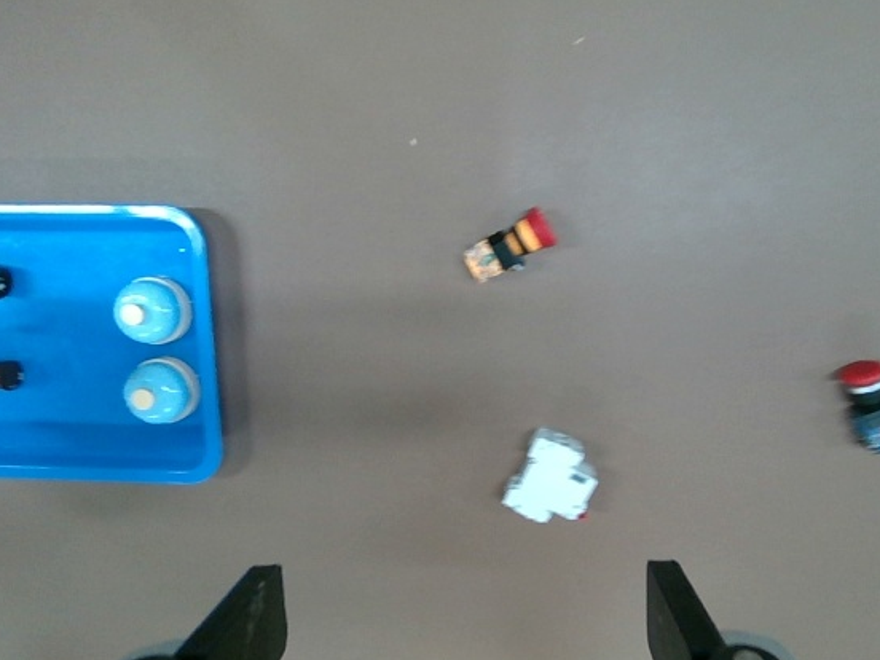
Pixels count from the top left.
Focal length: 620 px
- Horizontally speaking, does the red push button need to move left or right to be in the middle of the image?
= left
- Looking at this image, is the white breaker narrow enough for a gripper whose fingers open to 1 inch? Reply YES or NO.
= NO
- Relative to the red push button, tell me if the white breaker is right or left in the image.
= left
